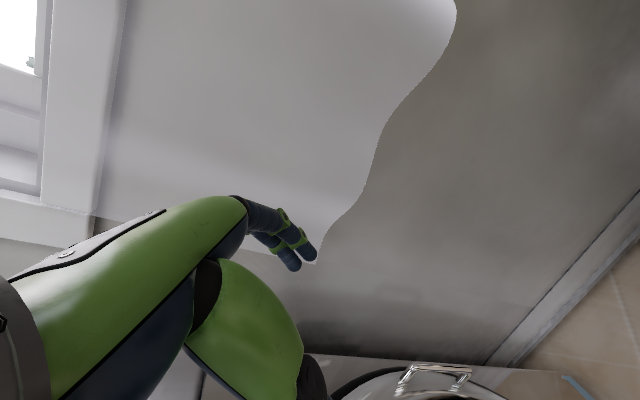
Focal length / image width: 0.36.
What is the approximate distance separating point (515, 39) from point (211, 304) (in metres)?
0.46

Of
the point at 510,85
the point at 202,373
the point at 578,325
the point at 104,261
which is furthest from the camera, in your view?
the point at 578,325

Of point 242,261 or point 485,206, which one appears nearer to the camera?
point 242,261

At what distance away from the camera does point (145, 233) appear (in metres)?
0.07

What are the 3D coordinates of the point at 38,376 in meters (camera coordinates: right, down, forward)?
(-0.042, 0.026, 0.037)

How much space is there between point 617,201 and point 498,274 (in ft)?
0.95

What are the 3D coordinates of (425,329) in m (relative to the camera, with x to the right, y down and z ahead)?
(0.239, 0.293, 0.563)

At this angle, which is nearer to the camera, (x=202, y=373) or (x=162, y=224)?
(x=162, y=224)

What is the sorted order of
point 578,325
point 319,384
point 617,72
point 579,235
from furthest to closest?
point 578,325
point 579,235
point 617,72
point 319,384

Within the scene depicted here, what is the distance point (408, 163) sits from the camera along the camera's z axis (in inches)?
14.77

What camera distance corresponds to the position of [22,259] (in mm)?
309

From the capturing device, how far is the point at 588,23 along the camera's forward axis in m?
0.35

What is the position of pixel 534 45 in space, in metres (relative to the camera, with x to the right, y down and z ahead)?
(0.295, -0.213, 0.342)

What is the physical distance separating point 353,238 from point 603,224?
587 millimetres

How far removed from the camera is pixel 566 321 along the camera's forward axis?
2.066 ft

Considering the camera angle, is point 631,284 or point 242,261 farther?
point 631,284

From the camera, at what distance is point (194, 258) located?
2.85 inches

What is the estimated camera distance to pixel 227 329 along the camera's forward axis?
0.232 feet

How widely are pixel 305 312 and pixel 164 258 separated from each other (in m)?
0.44

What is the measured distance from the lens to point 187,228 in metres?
0.08

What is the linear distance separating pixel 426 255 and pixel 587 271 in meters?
0.46

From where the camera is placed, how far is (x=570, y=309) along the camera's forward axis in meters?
0.63

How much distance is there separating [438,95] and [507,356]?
750 mm
